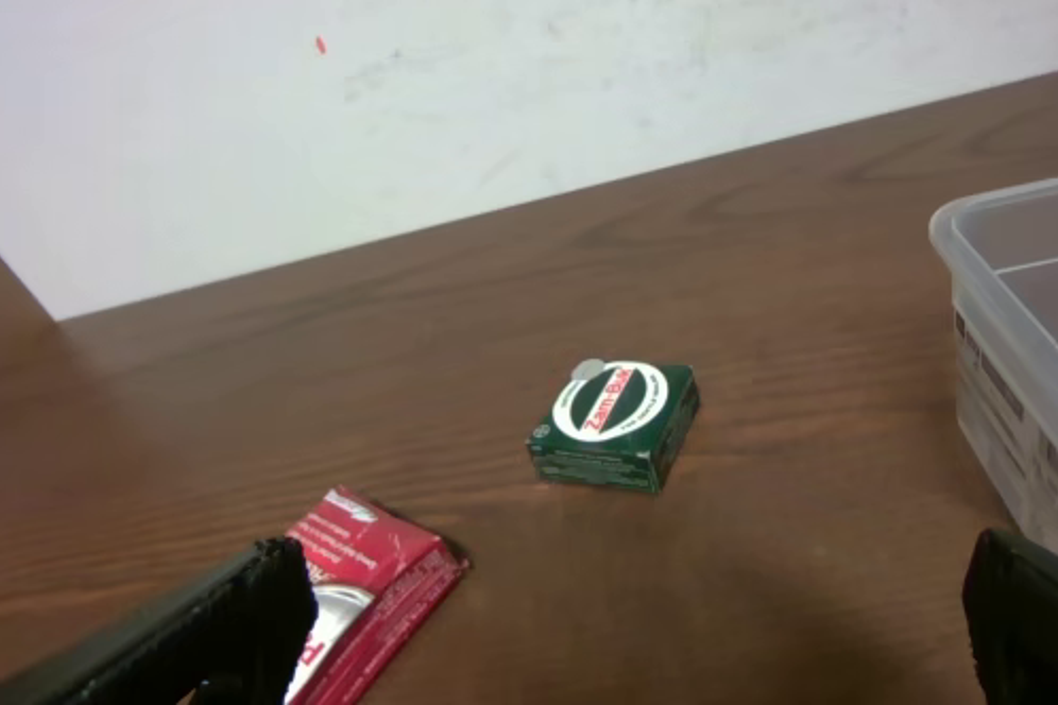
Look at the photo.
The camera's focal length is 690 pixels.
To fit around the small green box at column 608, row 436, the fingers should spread 7 cm.
